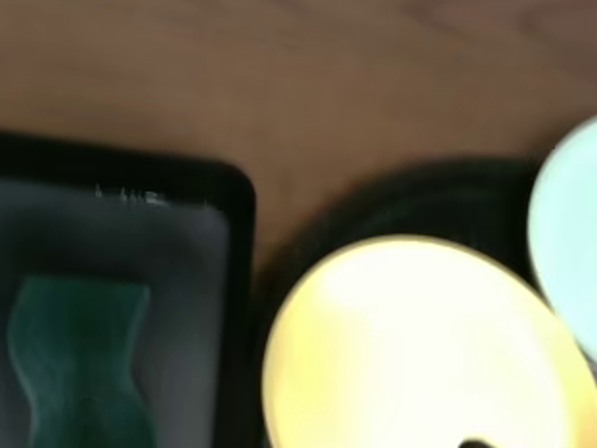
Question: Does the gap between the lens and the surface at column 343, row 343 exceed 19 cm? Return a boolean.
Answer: true

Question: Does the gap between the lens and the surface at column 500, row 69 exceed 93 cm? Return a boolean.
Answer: false

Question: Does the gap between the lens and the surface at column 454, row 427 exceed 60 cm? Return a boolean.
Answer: false

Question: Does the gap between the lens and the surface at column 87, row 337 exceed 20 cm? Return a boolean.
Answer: true

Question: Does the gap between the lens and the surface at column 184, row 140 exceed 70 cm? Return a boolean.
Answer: false

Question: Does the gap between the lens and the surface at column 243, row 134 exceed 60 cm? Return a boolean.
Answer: false

